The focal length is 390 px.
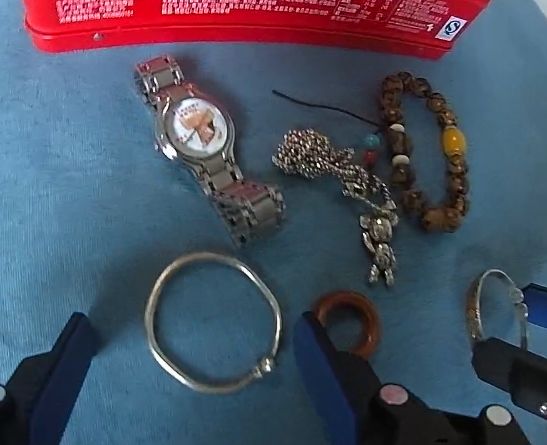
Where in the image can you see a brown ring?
(344, 316)

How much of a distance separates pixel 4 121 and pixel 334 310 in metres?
0.150

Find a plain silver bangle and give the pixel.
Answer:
[215, 323]

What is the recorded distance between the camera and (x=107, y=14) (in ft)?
0.431

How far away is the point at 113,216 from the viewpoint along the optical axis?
125mm

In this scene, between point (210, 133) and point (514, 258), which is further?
point (514, 258)

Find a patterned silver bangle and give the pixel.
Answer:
[474,309]

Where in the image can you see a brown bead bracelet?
[430,153]

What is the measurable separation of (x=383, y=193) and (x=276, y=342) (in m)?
0.078

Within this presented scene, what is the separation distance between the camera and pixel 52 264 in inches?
4.43

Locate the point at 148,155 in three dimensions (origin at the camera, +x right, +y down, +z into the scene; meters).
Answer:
(-0.047, -0.025, 0.137)

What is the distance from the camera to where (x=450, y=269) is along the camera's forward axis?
0.543ft

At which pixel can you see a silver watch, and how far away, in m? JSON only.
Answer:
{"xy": [199, 140], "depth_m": 0.137}

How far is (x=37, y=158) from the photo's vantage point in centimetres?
12.2

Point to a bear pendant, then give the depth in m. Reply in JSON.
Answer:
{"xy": [348, 183], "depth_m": 0.156}

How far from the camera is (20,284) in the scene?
0.106m

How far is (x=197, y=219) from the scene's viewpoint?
0.135 meters

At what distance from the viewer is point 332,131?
16.8 centimetres

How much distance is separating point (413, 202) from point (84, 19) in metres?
0.159

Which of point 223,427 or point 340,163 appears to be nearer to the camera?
point 223,427

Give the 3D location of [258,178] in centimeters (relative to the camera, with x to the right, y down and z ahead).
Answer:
(-0.6, -1.7, 14.9)

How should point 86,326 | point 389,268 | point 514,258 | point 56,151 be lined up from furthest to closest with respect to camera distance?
point 514,258
point 389,268
point 56,151
point 86,326
